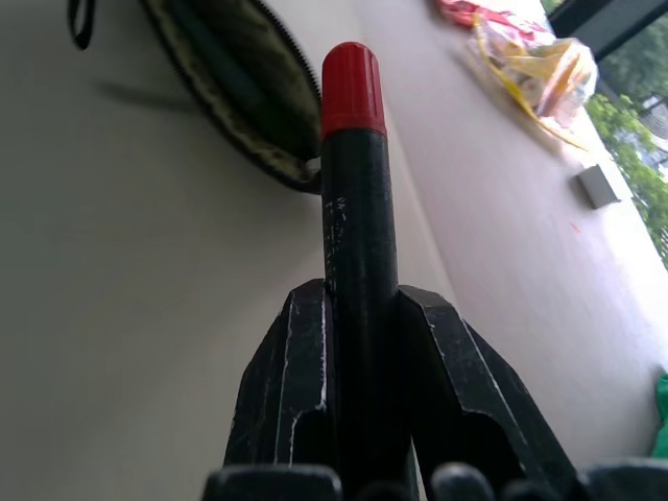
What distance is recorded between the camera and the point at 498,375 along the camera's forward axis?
63mm

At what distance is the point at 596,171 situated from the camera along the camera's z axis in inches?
19.00

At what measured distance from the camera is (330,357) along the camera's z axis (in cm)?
6.6

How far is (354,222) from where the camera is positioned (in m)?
0.094

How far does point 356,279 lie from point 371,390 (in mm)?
23

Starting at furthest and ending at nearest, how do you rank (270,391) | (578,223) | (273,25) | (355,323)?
(578,223)
(273,25)
(355,323)
(270,391)

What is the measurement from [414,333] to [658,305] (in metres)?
0.564

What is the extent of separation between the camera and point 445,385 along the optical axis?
6.2 centimetres

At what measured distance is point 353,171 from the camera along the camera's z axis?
9.8 cm

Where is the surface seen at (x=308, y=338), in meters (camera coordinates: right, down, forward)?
(-0.003, 0.015, 0.069)

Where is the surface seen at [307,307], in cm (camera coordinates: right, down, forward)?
(-0.4, 1.1, 8.0)

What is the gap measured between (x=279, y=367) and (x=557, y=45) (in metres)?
0.559

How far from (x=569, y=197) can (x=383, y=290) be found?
1.559 ft

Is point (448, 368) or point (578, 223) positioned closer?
point (448, 368)

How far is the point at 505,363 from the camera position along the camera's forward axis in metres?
0.065

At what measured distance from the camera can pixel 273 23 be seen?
7.79 inches

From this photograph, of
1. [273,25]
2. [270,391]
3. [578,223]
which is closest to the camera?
[270,391]

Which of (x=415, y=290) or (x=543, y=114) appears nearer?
(x=415, y=290)

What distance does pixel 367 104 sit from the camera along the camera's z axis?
0.344 feet

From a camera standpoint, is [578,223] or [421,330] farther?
[578,223]

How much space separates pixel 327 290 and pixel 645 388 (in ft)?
1.453

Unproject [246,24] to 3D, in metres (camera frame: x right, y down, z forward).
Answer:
(-0.041, -0.113, 0.204)

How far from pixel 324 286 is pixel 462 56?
48.4 centimetres
